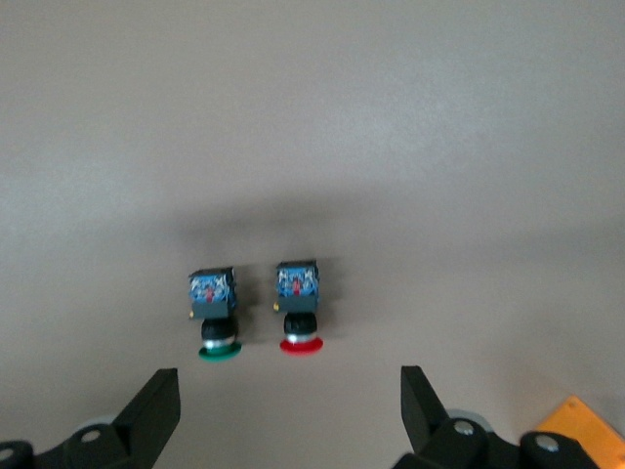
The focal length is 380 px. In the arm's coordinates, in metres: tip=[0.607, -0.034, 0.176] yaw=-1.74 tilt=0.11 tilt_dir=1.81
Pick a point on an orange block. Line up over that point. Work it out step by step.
Orange block: at (573, 419)
Where the gripper would land: (320, 272)
Error right in the picture: about 0.221 m
Error up in the picture: about -0.128 m
Picture right, in the arm's axes = (cos(yaw), sin(yaw)) = (cos(-1.74), sin(-1.74)) = (-0.168, -0.986)
Picture up, in the arm's axes = (-sin(yaw), cos(yaw)) = (0.986, -0.168)
Move = error right * picture right + error up * picture up = 0.221 * (-0.168, -0.986) + (-0.128) * (0.986, -0.168) = (-0.163, -0.196) m
Target = tip + move = (0.607, -0.034) + (-0.163, -0.196) = (0.444, -0.230) m
Distance to move = sqrt((-0.163)^2 + (-0.196)^2) = 0.255 m
Already lined up (within 0.02 m)? 0.255 >= 0.02, so no
